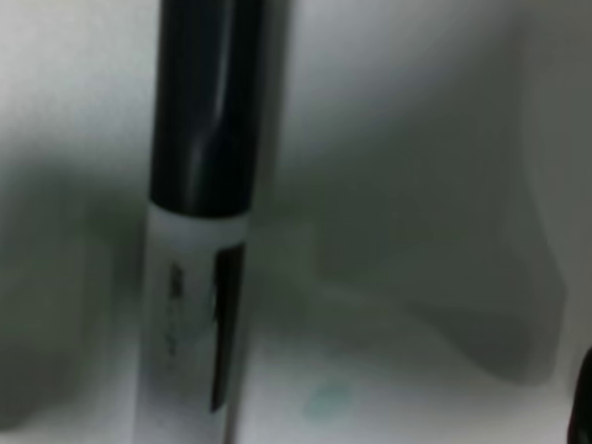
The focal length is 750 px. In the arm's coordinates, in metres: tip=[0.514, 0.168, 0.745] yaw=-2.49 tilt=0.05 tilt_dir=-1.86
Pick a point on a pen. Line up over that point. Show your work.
Pen: pixel (211, 10)
Where the gripper would land: (258, 403)
Gap right in the image ≈ -0.007 m
Gap up in the image ≈ 0.065 m
Image right, in the arm's axes = (cos(yaw), sin(yaw)) = (cos(-2.49), sin(-2.49)) = (-0.795, -0.606)
Image up, in the arm's axes = (-sin(yaw), cos(yaw)) = (0.606, -0.795)
Move = gap right × image right + gap up × image up = -0.007 × (-0.795, -0.606) + 0.065 × (0.606, -0.795) = (0.045, -0.047) m
Goal = tip + move = (0.514, 0.168) + (0.045, -0.047) = (0.559, 0.121) m
Length of the move = √(0.045² + (-0.047)²) = 0.065 m
Lined up before moving (within 0.02 m)? 0.065 ≥ 0.02, so no
